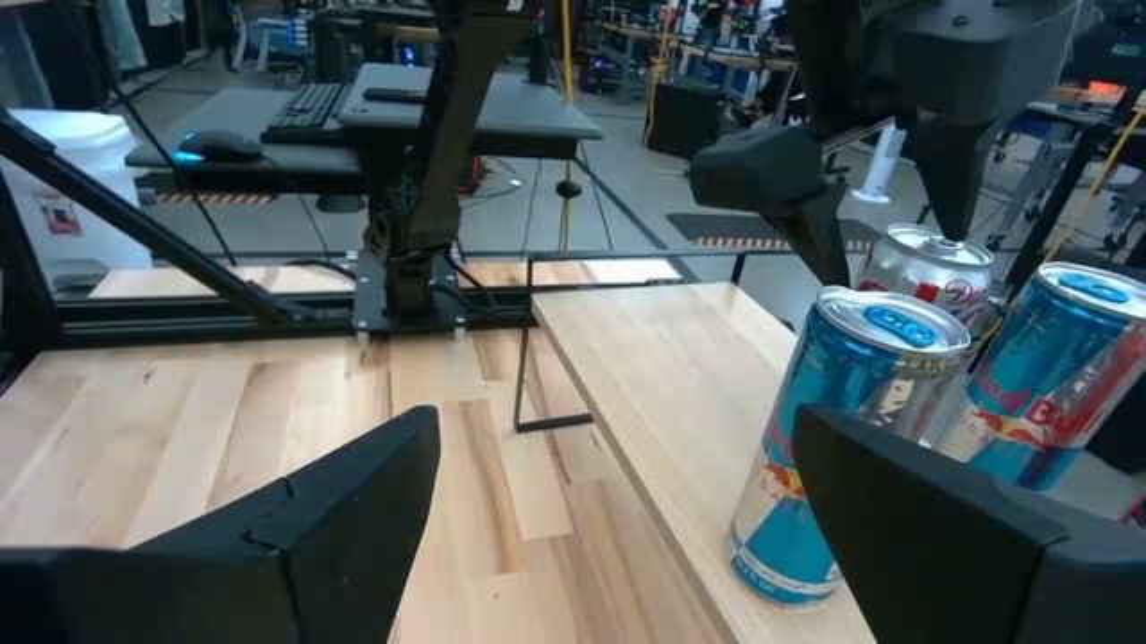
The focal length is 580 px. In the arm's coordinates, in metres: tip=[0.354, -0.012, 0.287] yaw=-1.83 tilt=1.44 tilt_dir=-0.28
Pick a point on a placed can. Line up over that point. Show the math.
Placed can: pixel (1057, 374)
Where the gripper would land: below the picture
Error right in the picture ≈ 0.215 m
Error up in the picture ≈ 0.128 m
Picture right, in the arm's axes = (cos(yaw), sin(yaw)) = (cos(-1.83), sin(-1.83)) = (-0.256, -0.967)
Picture up, in the arm's axes = (-sin(yaw), cos(yaw)) = (0.967, -0.256)
Move = error right × picture right + error up × picture up = 0.215 × (-0.256, -0.967) + 0.128 × (0.967, -0.256) = (0.069, -0.241) m
Target = tip + move = (0.354, -0.012) + (0.069, -0.241) = (0.423, -0.253) m
Length of the move = √(0.069² + (-0.241)²) = 0.251 m
Lined up to begin with (within 0.02 m)? 0.251 ≥ 0.02, so no
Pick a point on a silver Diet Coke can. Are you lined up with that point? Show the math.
Silver Diet Coke can: pixel (928, 267)
Where the gripper would land: below the picture
Error right in the picture ≈ 0.183 m
Error up in the picture ≈ 0.194 m
Picture right, in the arm's axes = (cos(yaw), sin(yaw)) = (cos(-1.83), sin(-1.83)) = (-0.256, -0.967)
Picture up, in the arm's axes = (-sin(yaw), cos(yaw)) = (0.967, -0.256)
Move = error right × picture right + error up × picture up = 0.183 × (-0.256, -0.967) + 0.194 × (0.967, -0.256) = (0.141, -0.227) m
Target = tip + move = (0.354, -0.012) + (0.141, -0.227) = (0.495, -0.239) m
Length of the move = √(0.141² + (-0.227)²) = 0.267 m
Lined up (within 0.02 m)? 0.267 ≥ 0.02, so no
